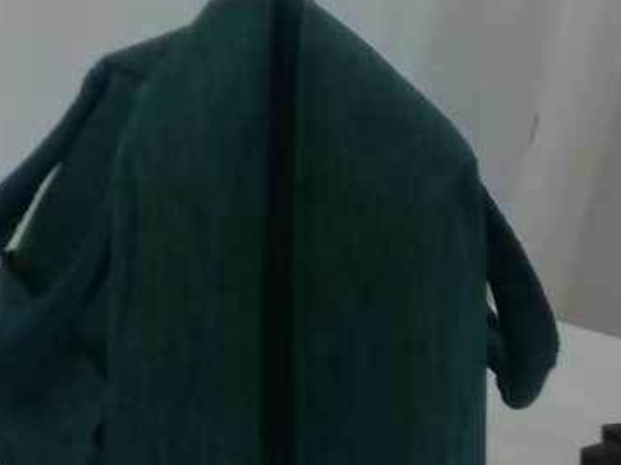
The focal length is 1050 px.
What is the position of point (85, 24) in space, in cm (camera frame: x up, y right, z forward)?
(12.8, -13.9, 64.8)

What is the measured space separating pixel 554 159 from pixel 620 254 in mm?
232

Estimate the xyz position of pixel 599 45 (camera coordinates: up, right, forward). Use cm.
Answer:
(24.2, 37.3, 143.8)

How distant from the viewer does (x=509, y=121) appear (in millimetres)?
1265

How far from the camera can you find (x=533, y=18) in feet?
4.056

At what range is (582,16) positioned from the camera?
1355 mm

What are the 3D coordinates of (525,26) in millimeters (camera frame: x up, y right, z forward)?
(229, 237, 1224)

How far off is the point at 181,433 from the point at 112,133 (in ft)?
0.379

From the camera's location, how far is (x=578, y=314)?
5.236 ft

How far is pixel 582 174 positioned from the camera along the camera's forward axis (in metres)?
1.527

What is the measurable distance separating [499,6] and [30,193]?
35.37 inches

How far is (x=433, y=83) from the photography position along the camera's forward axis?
108.1 centimetres

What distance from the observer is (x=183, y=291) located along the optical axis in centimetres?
24.4

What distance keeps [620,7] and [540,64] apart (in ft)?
0.773

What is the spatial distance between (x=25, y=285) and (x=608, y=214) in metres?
1.347

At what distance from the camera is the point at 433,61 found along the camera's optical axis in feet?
3.503

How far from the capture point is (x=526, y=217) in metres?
1.401

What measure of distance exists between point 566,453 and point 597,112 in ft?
3.212
